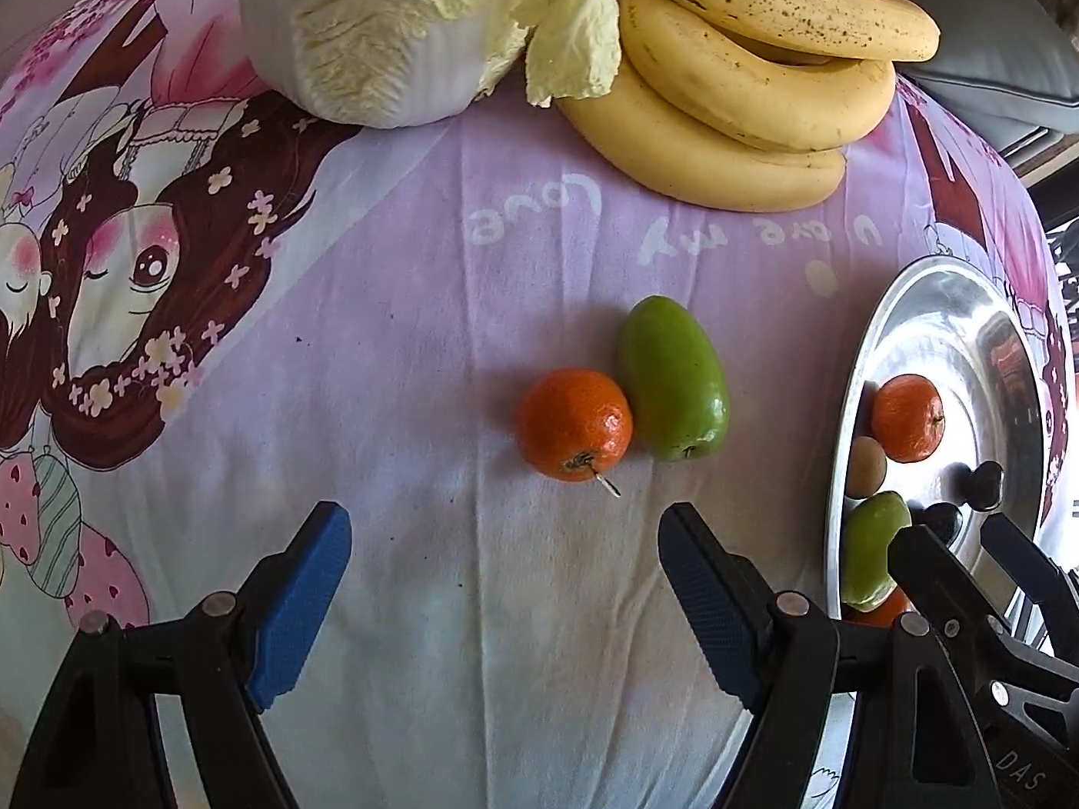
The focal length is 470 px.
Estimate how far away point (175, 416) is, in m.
0.158
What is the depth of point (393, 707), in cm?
14.7
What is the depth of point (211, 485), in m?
0.155
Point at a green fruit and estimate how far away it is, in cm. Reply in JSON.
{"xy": [672, 381], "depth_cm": 14.4}
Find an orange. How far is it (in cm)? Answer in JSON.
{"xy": [574, 419], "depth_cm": 13.9}
